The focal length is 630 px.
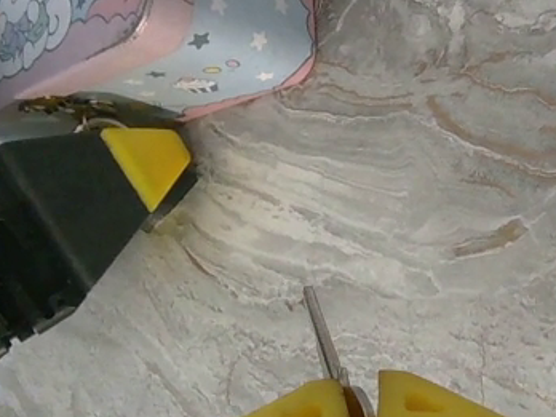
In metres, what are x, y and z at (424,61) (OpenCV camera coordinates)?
(0.048, -0.048, 0.199)

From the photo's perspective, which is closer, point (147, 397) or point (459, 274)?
point (459, 274)

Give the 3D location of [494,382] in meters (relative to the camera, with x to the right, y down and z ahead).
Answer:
(0.063, 0.051, 0.178)

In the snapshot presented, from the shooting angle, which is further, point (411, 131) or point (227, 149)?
point (227, 149)

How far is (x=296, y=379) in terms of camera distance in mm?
233

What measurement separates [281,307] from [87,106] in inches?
4.19

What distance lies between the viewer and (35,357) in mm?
375

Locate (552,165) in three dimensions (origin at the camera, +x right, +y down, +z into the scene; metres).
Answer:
(0.077, -0.012, 0.167)

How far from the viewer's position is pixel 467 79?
0.187 metres

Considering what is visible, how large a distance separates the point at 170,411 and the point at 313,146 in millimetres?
138

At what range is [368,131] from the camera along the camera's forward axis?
0.702 feet

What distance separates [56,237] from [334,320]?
10.2 cm

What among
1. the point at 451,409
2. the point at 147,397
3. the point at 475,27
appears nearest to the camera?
the point at 451,409

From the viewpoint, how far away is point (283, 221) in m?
0.241

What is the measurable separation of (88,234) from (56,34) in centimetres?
7.0

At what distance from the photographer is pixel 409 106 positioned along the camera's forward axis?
20.2 cm

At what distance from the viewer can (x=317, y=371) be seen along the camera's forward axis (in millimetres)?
226

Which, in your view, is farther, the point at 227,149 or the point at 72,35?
the point at 227,149

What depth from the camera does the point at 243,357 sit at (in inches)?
9.97

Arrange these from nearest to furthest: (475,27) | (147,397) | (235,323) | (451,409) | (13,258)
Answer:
1. (451,409)
2. (475,27)
3. (13,258)
4. (235,323)
5. (147,397)

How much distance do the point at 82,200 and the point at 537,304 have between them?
159mm

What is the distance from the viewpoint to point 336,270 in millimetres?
222

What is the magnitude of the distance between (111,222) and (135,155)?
27mm
